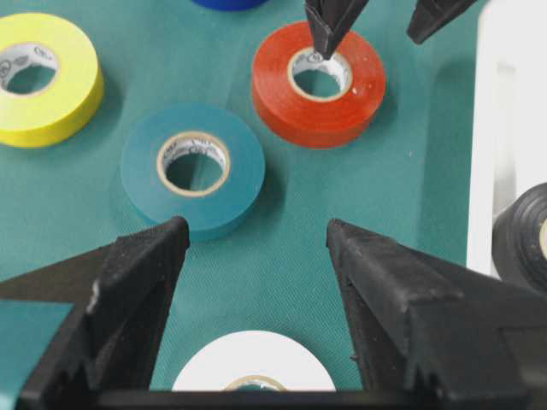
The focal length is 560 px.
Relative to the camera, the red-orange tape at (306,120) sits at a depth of 29.2 cm.
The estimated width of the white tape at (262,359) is 2.3 cm.
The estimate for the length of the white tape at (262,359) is 5.6 cm.
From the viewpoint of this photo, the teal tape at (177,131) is 28.3 cm away.
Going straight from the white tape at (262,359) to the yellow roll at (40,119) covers 16.2 cm.
